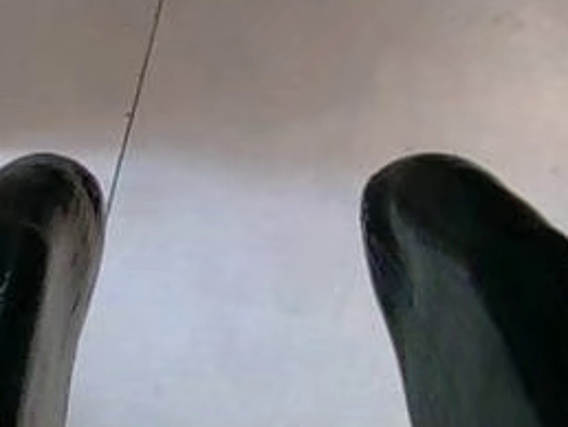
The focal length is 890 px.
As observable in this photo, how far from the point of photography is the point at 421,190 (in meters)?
0.094

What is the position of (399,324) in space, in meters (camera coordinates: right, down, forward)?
(0.012, 0.012, 0.099)

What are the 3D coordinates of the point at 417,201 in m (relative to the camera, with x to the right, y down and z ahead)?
(0.013, -0.001, 0.093)

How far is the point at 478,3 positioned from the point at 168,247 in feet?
0.954

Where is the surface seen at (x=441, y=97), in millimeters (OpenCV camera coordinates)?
(115, -87, 676)

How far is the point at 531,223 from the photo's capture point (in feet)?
0.278

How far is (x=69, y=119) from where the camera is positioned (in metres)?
0.612

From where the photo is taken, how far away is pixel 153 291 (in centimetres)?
66.5

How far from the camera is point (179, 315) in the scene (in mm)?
676

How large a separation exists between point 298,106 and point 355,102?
4.4 cm

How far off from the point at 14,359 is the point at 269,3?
579mm

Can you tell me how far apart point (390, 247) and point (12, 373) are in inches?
1.92

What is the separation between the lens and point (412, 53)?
660 millimetres

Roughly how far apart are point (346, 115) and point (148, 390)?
0.257m

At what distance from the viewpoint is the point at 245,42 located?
62.3 cm

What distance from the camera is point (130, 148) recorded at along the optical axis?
62.5 centimetres

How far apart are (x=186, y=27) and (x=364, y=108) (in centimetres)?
14.7

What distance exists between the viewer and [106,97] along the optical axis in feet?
2.012
